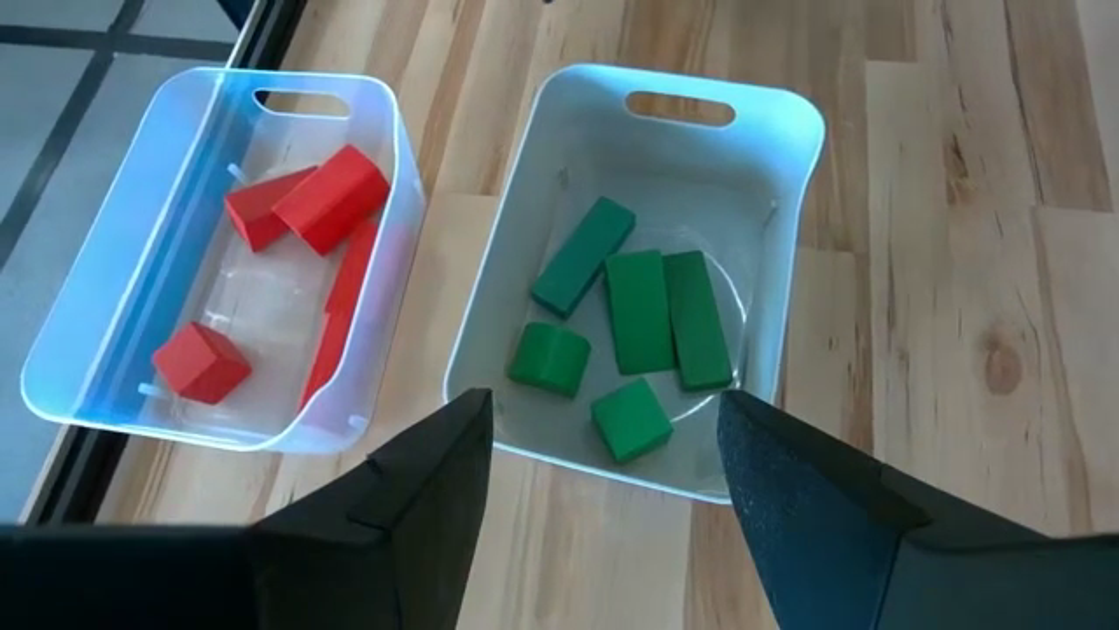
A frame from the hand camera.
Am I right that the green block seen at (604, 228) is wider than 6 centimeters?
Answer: No.
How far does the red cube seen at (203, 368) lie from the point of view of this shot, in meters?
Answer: Looks like 0.297 meters.
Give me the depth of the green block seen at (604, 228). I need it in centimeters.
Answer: The green block seen at (604, 228) sits about 32.6 centimeters away.
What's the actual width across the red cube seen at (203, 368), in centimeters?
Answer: 4.1 centimeters or so.
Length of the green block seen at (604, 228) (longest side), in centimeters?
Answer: It measures roughly 7.3 centimeters.
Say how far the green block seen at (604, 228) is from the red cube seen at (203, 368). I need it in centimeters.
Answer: Around 22.9 centimeters, point to point.
